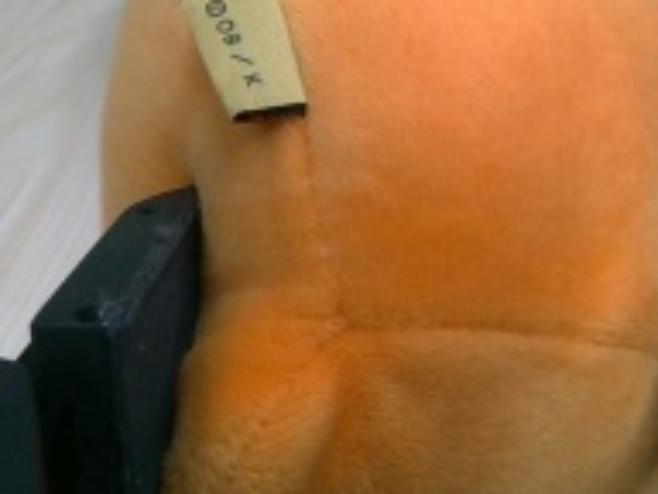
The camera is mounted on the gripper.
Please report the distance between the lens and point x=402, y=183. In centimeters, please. Approximately 7.2 cm.
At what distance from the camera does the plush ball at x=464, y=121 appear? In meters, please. Approximately 0.071 m.
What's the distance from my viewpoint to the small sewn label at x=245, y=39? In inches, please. Approximately 3.0 in.
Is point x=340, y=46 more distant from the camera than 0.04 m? Yes.
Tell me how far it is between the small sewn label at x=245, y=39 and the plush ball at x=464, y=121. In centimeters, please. Approximately 2.4 cm.
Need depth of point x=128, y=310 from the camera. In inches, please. Approximately 2.7 in.
